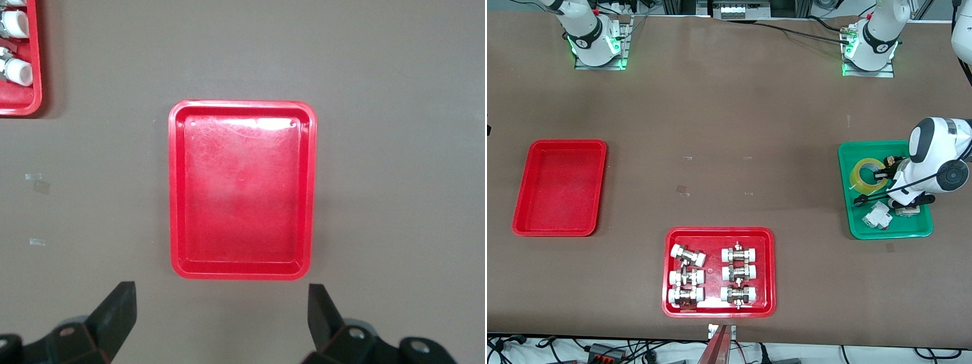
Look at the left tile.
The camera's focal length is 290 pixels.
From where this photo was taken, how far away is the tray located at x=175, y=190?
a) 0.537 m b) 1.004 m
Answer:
a
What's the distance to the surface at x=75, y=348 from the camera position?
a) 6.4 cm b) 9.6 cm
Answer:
b
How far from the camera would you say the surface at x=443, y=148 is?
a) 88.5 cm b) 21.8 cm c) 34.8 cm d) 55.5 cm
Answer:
d
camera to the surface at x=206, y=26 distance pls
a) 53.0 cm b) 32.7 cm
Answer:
a
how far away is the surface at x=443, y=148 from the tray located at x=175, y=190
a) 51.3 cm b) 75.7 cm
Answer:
a
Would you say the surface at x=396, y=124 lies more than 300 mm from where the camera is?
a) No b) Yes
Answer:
b
